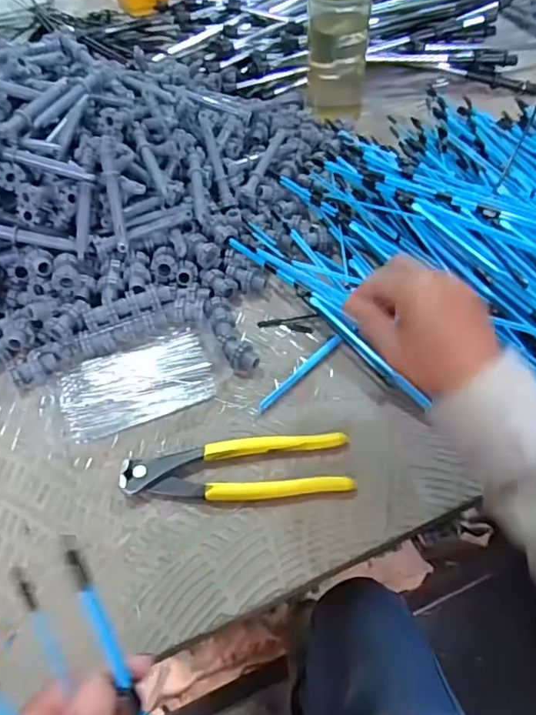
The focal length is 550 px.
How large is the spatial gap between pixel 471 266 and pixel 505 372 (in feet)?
0.554

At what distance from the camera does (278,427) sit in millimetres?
434

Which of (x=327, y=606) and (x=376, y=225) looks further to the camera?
(x=327, y=606)

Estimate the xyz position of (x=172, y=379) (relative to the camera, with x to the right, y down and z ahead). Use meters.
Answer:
(-0.081, 0.018, 0.465)

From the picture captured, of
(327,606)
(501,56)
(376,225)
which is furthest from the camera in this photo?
(501,56)

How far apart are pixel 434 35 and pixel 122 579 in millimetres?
710

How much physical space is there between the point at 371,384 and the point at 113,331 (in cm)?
22.4

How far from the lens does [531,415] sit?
30.6cm

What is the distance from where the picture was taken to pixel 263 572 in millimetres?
367

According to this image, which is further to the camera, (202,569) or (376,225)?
(376,225)

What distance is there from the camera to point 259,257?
0.505 meters

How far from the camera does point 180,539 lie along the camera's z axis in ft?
1.266

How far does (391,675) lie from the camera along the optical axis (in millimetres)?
495

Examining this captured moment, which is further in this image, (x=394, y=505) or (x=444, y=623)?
(x=444, y=623)

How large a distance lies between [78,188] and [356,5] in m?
0.362

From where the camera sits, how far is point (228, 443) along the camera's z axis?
0.414 metres

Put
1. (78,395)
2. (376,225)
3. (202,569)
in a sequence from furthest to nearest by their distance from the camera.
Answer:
(376,225) → (78,395) → (202,569)

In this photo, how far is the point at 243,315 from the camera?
49.8 centimetres

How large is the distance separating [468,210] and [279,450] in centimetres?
26.4

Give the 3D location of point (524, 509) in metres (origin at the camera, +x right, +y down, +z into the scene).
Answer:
(0.139, 0.082, 0.297)

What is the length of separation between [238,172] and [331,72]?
0.178 m

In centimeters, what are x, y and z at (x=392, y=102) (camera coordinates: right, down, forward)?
(15.6, -31.9, 69.2)

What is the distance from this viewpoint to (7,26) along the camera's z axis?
819 mm
